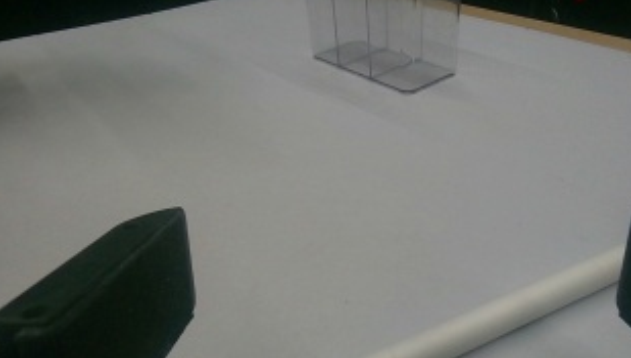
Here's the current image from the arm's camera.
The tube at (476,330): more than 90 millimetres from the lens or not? yep
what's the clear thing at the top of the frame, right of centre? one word container
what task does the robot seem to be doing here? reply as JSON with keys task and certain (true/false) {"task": "possibly picking up the white rod and putting it in the clear divided container", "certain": false}
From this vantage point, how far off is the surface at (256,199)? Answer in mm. 243 millimetres
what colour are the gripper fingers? dark green
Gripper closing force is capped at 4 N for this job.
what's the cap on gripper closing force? 4 N
